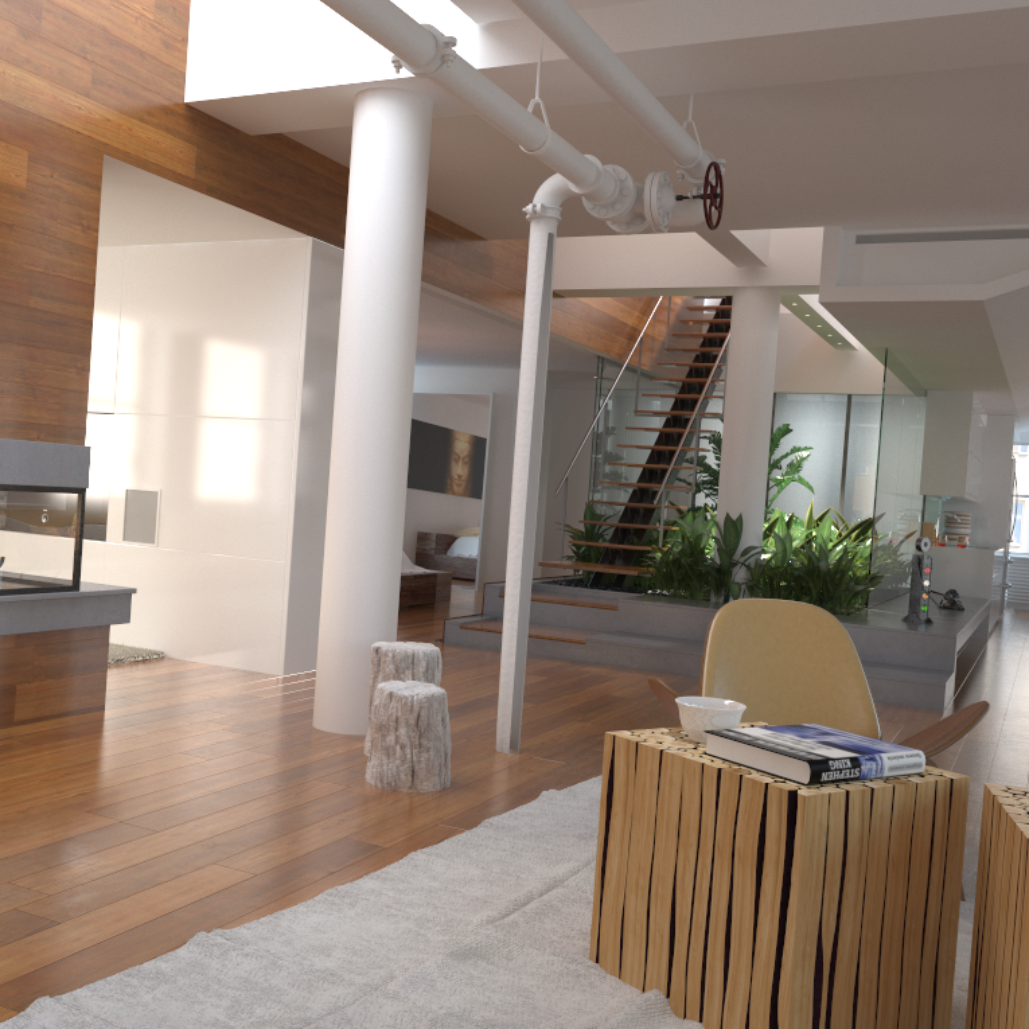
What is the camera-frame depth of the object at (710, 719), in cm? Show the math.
Edges: (676, 704), (746, 708)
Real size across the view ~ 15.3 cm
Size in pixels = sqrt((746 - 676)**2 + (708 - 704)**2) = 70 px
Focal length ~ 1190 px
Depth = focal length * real size / size in pixels = 1190 * 15.3 / 70 = 260.1 cm
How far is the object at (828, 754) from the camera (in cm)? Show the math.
Edges: (707, 753), (923, 753)
Real size across the view ~ 43.7 cm
Size in pixels = 923 - 707 = 216 px
Depth = focal length * real size / size in pixels = 1190 * 43.7 / 216 = 240.8 cm
